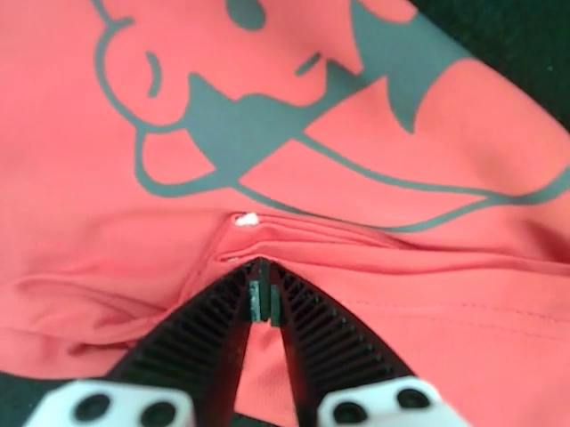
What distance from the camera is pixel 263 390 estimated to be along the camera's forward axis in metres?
0.13

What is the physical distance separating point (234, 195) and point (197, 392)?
5.7 cm

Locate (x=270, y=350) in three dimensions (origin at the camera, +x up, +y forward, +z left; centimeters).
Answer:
(-4.5, 12.8, 0.3)

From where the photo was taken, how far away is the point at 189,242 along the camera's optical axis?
12.6 cm

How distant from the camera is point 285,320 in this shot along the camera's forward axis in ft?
0.34

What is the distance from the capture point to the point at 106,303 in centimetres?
12.8

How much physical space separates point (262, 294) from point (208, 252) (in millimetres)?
23

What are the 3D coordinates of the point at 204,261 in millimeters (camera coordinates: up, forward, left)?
(-17, 127, 24)

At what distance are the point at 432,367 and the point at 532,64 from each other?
100 mm

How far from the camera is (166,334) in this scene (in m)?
0.09

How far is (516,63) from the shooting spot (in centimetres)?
11.2

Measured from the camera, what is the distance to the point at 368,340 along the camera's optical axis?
0.304 feet

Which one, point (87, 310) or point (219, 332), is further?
point (87, 310)

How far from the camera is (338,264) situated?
129mm

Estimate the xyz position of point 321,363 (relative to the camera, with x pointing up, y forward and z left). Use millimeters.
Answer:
(-34, 88, -9)

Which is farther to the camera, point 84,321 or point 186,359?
point 84,321

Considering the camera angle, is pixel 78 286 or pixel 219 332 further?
pixel 78 286

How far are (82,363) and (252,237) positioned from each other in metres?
0.07

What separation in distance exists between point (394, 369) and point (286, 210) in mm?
54

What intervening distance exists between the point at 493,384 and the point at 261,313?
0.09 m

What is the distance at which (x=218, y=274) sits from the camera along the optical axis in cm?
12.6
